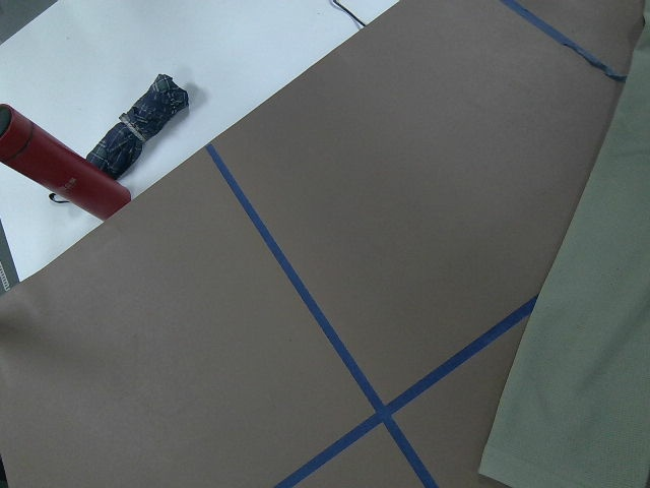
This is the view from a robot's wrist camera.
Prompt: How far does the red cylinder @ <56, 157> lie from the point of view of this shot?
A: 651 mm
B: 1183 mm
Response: A

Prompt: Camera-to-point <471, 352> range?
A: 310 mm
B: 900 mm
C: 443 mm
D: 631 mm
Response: C

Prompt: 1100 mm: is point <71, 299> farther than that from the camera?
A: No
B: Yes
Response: A

